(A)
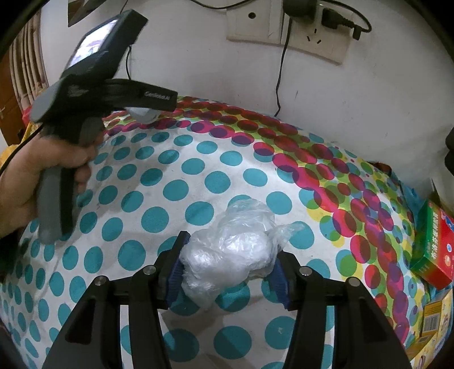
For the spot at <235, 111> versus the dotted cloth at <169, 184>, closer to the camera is the dotted cloth at <169, 184>.
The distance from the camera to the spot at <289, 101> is 22.1 centimeters.
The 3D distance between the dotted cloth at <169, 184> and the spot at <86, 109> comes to 10.3 centimeters.
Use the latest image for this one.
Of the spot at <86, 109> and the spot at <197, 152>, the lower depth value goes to the spot at <86, 109>.
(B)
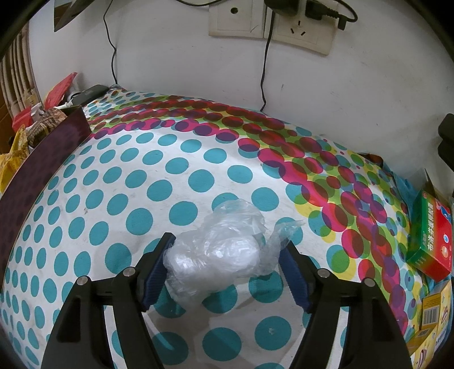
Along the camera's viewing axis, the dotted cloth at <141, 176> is 16.1 centimeters out.
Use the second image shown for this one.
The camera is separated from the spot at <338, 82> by 15.6 centimeters.
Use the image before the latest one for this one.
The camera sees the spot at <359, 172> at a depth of 18.1 centimeters.
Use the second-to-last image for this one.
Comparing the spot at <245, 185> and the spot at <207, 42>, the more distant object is the spot at <207, 42>.
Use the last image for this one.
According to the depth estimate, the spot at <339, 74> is 14.7 centimeters from the camera.
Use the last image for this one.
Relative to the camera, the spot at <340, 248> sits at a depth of 11.9 centimeters.
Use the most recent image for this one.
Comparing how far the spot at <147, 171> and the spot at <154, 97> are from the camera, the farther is the spot at <154, 97>.
